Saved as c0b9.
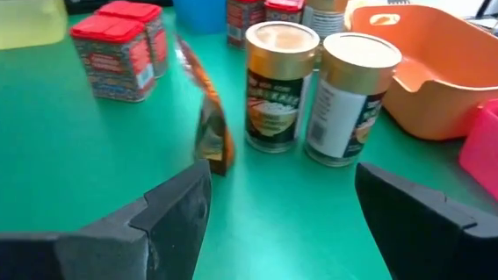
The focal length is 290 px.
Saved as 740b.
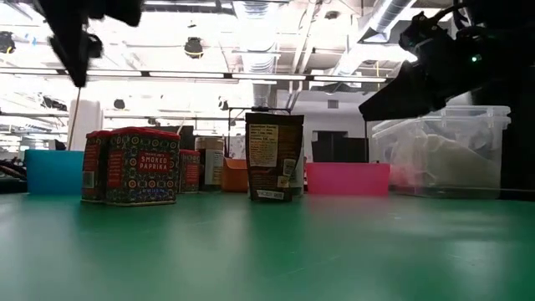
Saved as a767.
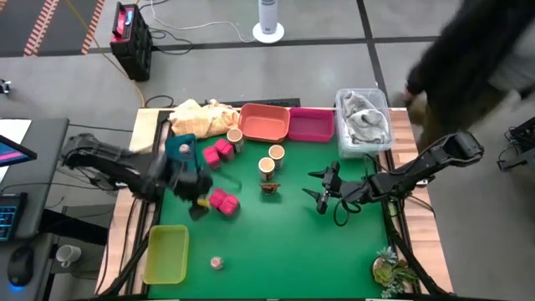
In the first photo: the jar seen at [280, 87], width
1.9 inches
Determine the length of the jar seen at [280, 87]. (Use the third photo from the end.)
4.7 inches
